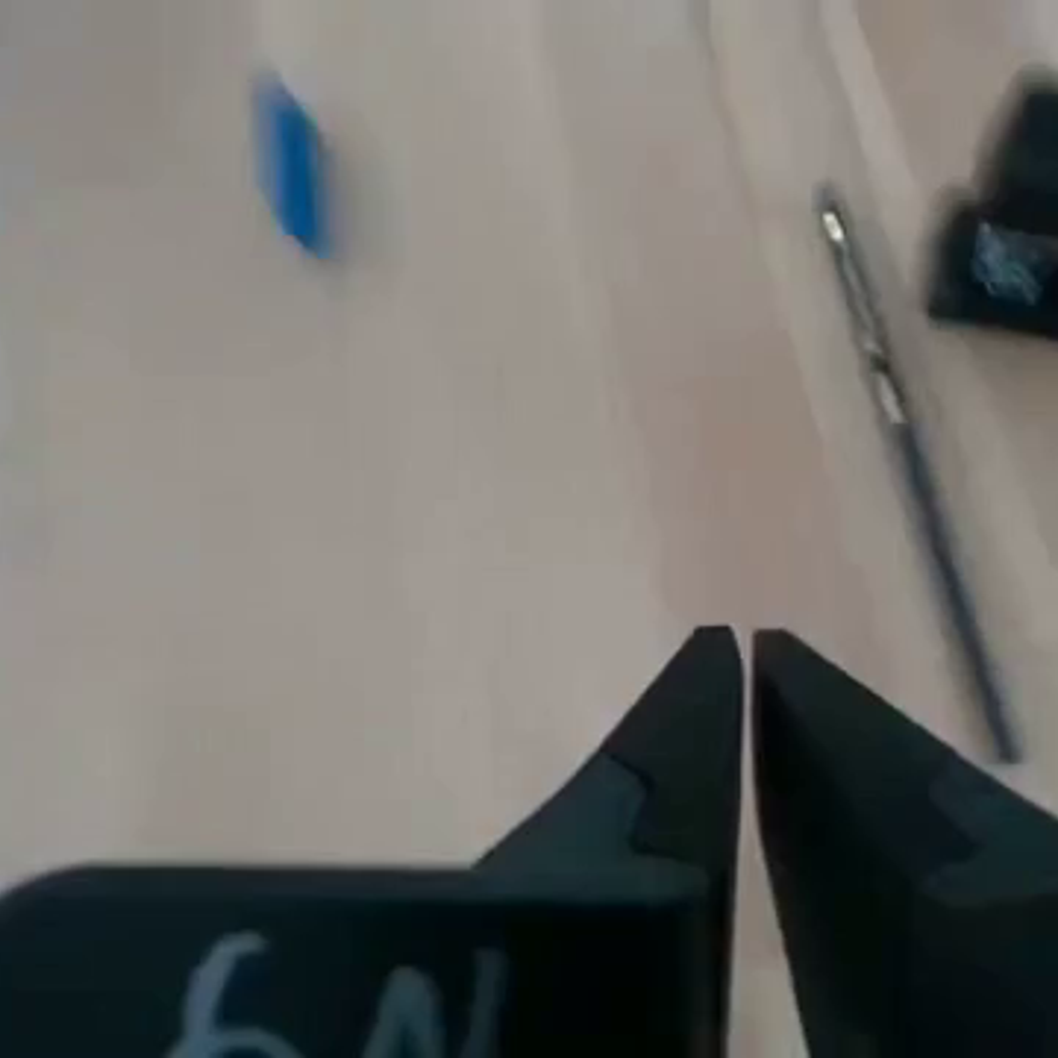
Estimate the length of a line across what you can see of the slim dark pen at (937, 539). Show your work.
Actual span ≈ 16.5 cm
Edges: (820, 186), (1012, 764)
Span in the image = √((1012 − 820)² + (764 − 186)²) = 609 px
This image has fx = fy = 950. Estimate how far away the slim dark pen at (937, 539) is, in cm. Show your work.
Distance from the camera = focal length × actual span / span in the image = 950 × 16.5 / 609 = 25.7 cm
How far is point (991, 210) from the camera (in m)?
0.214
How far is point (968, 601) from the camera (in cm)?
23.0
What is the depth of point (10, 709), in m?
0.251
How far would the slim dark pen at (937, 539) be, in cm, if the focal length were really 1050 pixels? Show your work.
Distance from the camera = focal length × actual span / span in the image = 1050 × 16.5 / 609 = 28.4 cm
